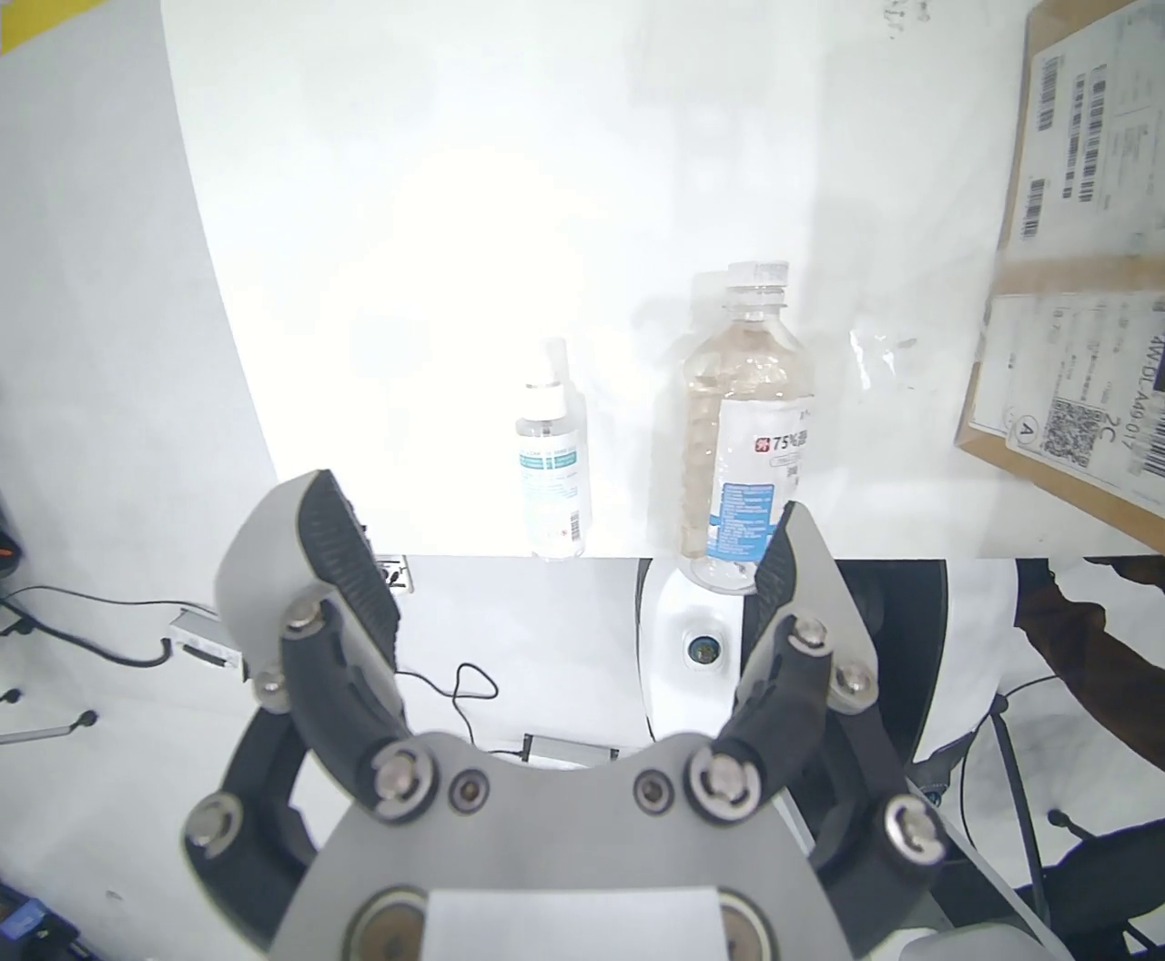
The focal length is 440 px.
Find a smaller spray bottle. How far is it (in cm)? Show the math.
Pixel: (548, 435)
Edges: (538, 344), (559, 559)
Size in pixels = sqrt((559 - 538)^2 + (559 - 344)^2) = 216 px
Real size ≈ 13.8 cm
Distance from the camera = focal length * real size / size in pixels = 440 * 13.8 / 216 = 28.1 cm
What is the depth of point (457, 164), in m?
0.236
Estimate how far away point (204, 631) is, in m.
1.195
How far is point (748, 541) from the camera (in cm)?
23.6
